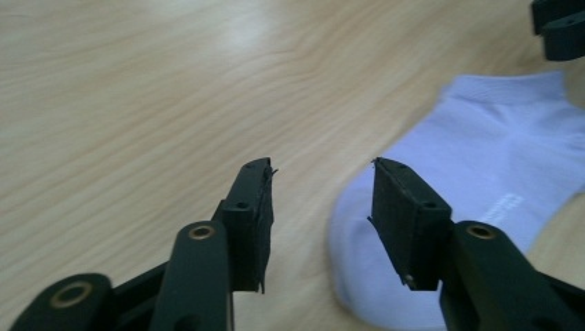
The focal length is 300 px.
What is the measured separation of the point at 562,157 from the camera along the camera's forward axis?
0.173 m

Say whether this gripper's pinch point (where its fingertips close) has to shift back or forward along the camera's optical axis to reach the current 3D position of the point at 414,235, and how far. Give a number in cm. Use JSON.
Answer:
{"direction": "back", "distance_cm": 3.9}

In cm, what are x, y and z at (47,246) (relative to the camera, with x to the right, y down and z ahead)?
(-11.8, 3.9, 14.3)

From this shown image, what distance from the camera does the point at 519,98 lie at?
0.194 meters

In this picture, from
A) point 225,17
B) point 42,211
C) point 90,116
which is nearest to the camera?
point 42,211

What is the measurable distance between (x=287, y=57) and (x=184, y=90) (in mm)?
76

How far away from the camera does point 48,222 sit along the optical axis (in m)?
0.149

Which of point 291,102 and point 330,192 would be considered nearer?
point 330,192

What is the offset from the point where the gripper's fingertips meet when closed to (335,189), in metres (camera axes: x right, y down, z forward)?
(0.014, 0.006, 0.051)

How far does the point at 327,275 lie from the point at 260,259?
0.072 meters

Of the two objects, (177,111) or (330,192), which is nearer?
(330,192)

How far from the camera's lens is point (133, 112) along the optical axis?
18.6cm

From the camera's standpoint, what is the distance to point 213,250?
6.4 cm

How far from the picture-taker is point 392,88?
0.670ft

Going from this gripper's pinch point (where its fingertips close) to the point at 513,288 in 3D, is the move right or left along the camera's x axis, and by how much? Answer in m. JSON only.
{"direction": "right", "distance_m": 0.029}

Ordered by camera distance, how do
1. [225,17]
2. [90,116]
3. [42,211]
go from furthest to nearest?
[225,17]
[90,116]
[42,211]

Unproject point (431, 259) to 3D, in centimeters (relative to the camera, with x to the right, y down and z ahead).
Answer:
(3.5, 2.4, 7.6)

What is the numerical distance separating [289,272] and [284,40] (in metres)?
0.168

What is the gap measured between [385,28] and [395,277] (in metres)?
0.194

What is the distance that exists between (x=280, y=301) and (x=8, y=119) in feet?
0.637

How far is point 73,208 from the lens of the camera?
15.3cm

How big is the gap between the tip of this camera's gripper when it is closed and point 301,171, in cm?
5.6

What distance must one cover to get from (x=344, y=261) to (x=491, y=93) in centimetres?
15.0

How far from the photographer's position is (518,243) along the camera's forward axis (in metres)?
0.150

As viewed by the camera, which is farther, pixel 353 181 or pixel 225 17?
pixel 225 17

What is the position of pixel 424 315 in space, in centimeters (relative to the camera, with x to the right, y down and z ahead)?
(5.3, 6.0, 11.9)

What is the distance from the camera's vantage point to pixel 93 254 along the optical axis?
0.142 metres
